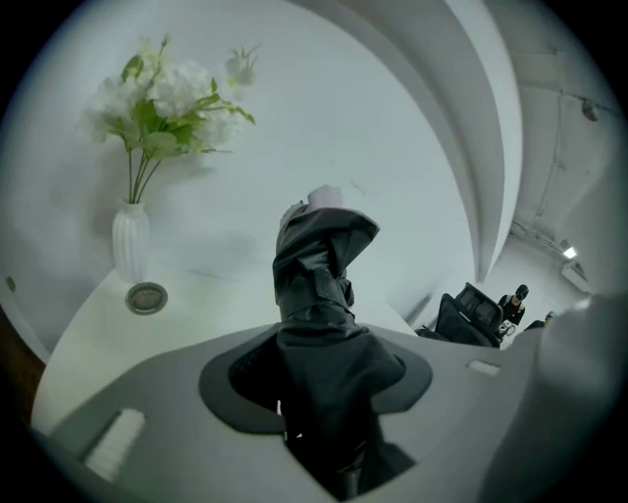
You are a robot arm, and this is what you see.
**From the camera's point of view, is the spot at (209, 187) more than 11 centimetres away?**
Yes.

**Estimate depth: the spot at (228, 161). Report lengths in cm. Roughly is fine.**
19 centimetres.

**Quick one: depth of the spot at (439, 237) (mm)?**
528 millimetres.

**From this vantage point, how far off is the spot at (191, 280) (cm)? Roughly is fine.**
21 centimetres.

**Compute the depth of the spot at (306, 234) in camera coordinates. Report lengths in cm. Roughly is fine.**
10 centimetres.

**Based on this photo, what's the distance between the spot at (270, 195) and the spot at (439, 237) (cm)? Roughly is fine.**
68 centimetres.

